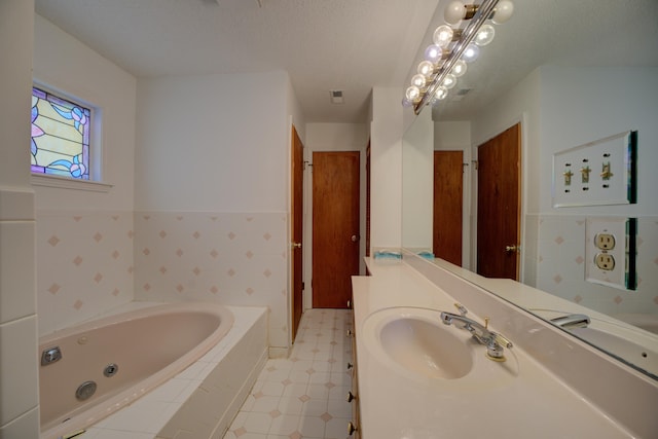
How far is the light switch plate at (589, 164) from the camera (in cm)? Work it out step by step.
Endpoints: (552, 169), (636, 169)
Actual span ≈ 20.4 cm
Span in the image = 636 - 552 = 84 px
Focal length ≈ 220 px
Distance from the camera = focal length · actual span / span in the image = 220 · 20.4 / 84 = 53.4 cm
